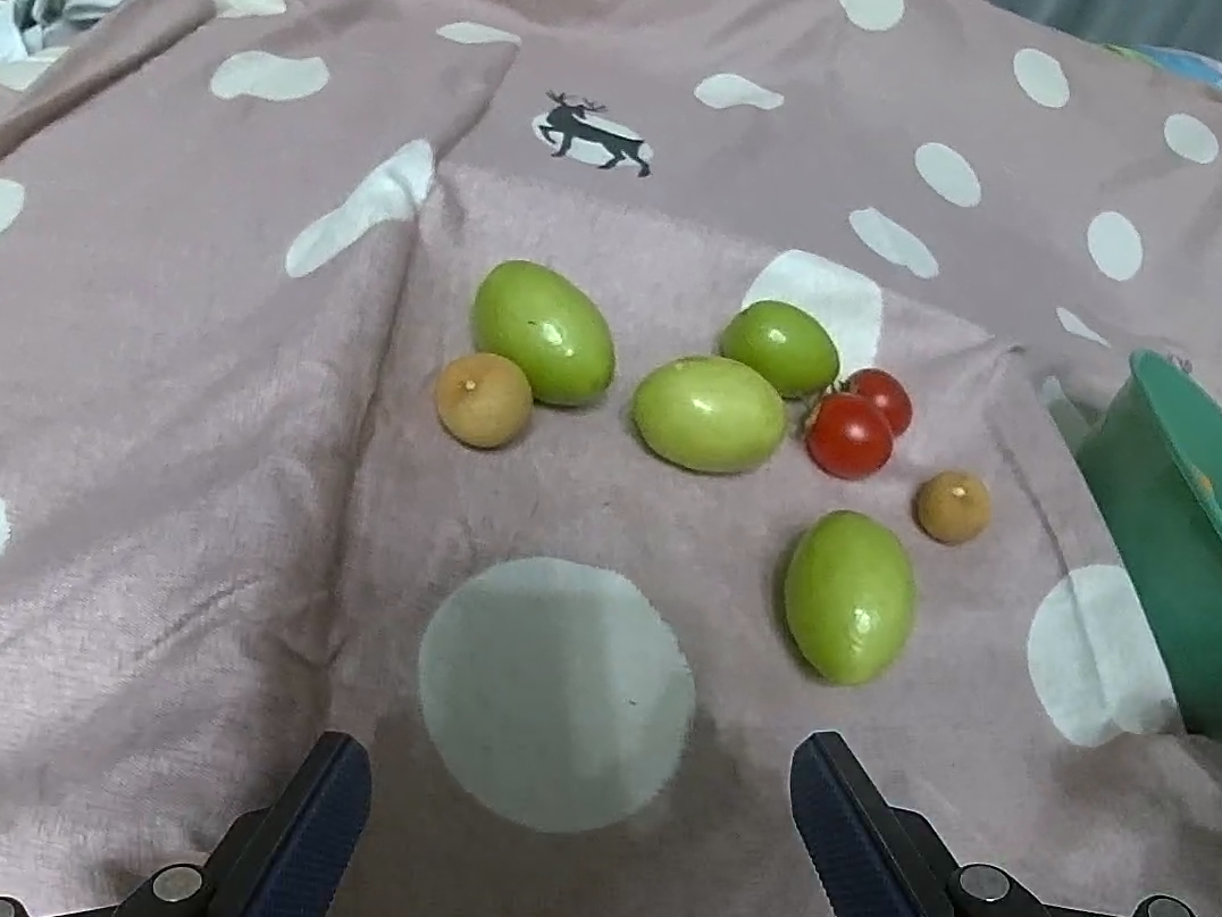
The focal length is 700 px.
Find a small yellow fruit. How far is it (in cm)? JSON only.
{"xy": [479, 392], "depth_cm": 18.1}
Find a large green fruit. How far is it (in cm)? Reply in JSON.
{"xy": [530, 315], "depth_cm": 19.2}
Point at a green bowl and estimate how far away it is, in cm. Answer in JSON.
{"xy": [1168, 474], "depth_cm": 19.9}
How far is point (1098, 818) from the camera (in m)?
0.165
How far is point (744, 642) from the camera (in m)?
0.185
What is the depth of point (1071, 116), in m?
0.457
